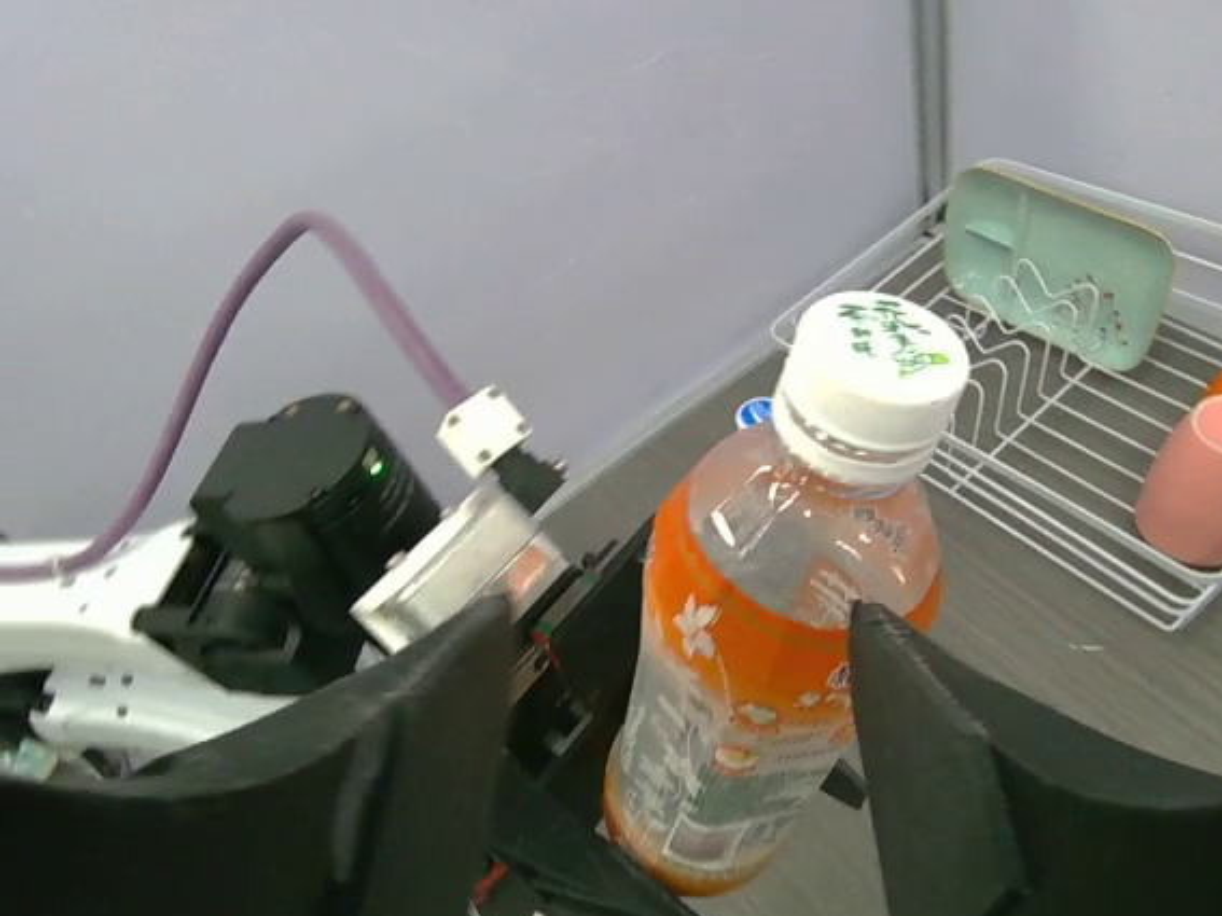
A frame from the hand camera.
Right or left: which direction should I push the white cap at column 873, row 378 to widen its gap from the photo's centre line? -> Right.
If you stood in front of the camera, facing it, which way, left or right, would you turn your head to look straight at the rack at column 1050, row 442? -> Left.
